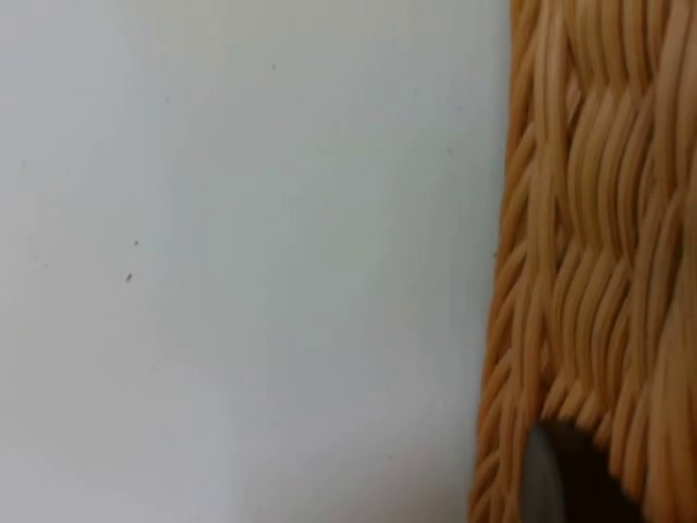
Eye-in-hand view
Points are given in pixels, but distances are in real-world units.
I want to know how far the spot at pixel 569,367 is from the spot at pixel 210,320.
The Euclidean distance from the spot at pixel 569,367 to the spot at pixel 210,320 measures 0.075m.
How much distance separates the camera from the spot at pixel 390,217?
The distance from the camera to the spot at pixel 390,217 is 0.156m.
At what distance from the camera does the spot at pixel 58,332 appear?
The image puts the spot at pixel 58,332 at a depth of 0.131m.
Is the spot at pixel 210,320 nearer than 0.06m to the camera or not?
no
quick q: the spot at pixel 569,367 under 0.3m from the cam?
yes
